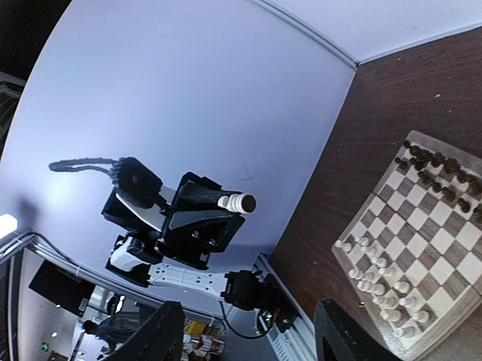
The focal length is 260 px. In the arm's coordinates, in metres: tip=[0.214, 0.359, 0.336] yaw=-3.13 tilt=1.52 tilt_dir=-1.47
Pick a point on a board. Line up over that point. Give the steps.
Board: at (429, 241)
Spot straight below the gripper: (474, 340)
Error right in the picture ≈ 0.018 m (measured parallel to the ground, though from here the point appears left of the landing spot)
Error up in the picture ≈ 0.157 m
Picture right, in the arm's axes = (cos(yaw), sin(yaw)) = (cos(-3.13), sin(-3.13)) = (-1.000, -0.012)
Picture up, in the arm's axes = (-sin(yaw), cos(yaw)) = (0.012, -1.000)
Move = error right × picture right + error up × picture up = 0.018 × (-1.000, -0.012) + 0.157 × (0.012, -1.000) = (-0.016, -0.157) m
New position = tip + move = (0.214, 0.359) + (-0.016, -0.157) = (0.198, 0.202) m
Length of the move = √((-0.016)² + (-0.157)²) = 0.158 m
Lined up to begin with (within 0.02 m)? 0.158 ≥ 0.02, so no
